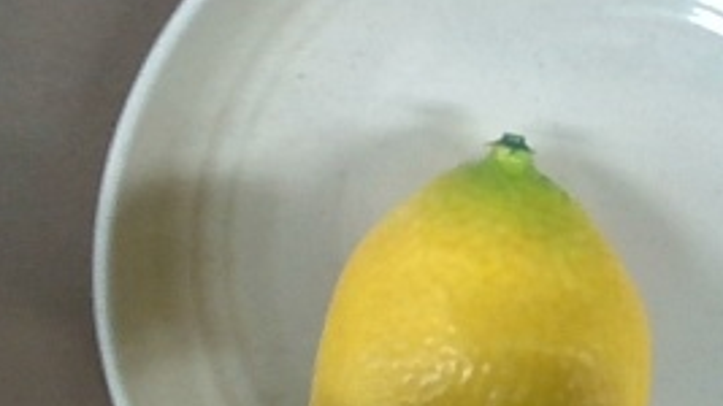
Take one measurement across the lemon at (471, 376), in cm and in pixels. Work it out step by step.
Real size ≈ 5.8 cm
Opposite edges: (319, 356), (646, 400)
Size in pixels = √((646 - 319)² + (400 - 356)²) = 330 px
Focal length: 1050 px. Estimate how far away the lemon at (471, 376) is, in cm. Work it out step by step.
Depth = focal length · real size / size in pixels = 1050 · 5.8 / 330 = 18.5 cm
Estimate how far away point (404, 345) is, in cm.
17.5
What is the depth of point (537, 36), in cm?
21.1
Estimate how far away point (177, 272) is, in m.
0.211
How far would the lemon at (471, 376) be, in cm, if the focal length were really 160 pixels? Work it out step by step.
Depth = focal length · real size / size in pixels = 160 · 5.8 / 330 = 2.8 cm
